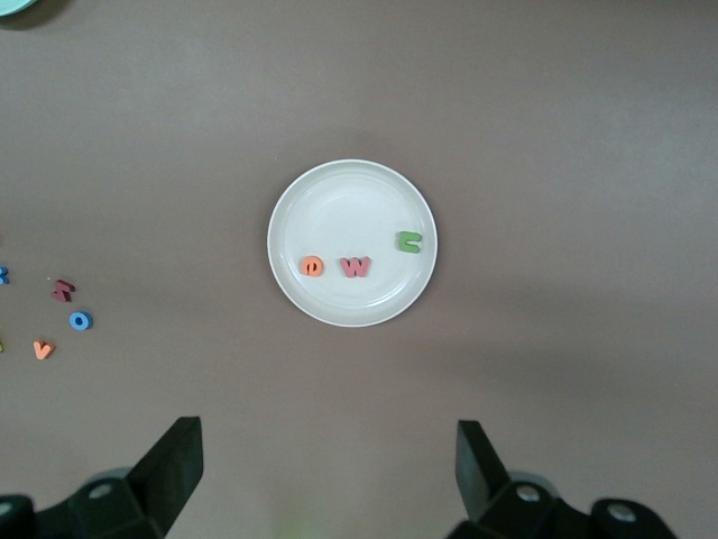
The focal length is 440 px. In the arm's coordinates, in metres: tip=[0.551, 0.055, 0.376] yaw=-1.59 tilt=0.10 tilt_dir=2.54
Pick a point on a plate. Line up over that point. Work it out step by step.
Plate: pixel (352, 241)
Spot straight below the gripper: (367, 258)
Gap right in the picture ≈ -0.018 m
Gap up in the picture ≈ 0.020 m
Picture right, in the arm's axes = (cos(yaw), sin(yaw)) = (cos(-1.59), sin(-1.59)) = (-0.019, -1.000)
Picture up, in the arm's axes = (-sin(yaw), cos(yaw)) = (1.000, -0.019)
Move = gap right × picture right + gap up × picture up = -0.018 × (-0.019, -1.000) + 0.020 × (1.000, -0.019) = (0.020, 0.018) m
Target = tip + move = (0.551, 0.055) + (0.020, 0.018) = (0.571, 0.073) m
Distance to move = √(0.020² + 0.018²) = 0.027 m
Lined up before the move (within 0.02 m)? 0.027 ≥ 0.02, so no
